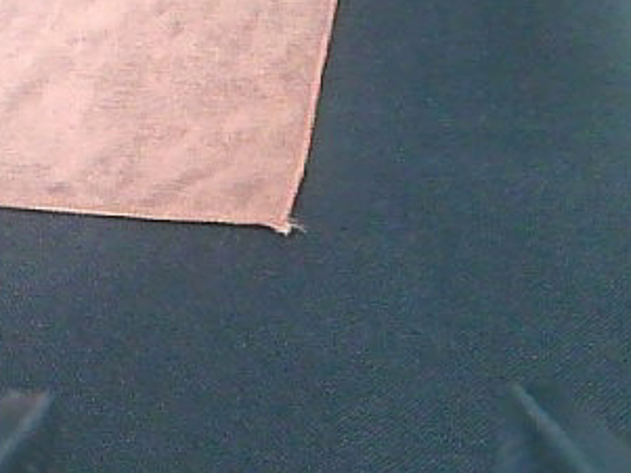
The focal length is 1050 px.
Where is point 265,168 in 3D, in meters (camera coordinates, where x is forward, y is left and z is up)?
(0.470, 0.023, 0.031)

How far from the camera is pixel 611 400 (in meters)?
0.399

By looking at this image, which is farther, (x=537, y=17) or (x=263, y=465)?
(x=537, y=17)

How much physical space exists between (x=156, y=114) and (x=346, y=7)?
11.9 centimetres

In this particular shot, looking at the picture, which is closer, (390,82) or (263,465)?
(263,465)

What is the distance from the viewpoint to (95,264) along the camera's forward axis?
0.438 metres

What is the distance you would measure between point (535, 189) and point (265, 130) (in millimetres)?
124

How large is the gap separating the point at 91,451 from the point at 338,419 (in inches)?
3.62

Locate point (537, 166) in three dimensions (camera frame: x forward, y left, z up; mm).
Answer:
(470, -98, 31)

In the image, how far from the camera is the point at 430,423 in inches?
15.49

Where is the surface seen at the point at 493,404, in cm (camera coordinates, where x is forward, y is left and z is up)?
(39.8, -6.6, -6.3)

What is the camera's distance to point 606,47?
0.517m

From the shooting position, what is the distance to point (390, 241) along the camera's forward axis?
0.445 metres

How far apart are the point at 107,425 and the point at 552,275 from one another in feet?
0.614

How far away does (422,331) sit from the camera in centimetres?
41.7

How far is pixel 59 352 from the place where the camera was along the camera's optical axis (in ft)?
1.352

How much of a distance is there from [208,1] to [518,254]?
21.6 centimetres

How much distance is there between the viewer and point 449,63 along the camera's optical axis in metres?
0.511

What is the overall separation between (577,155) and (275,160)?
0.443 ft

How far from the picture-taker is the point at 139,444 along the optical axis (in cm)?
38.8
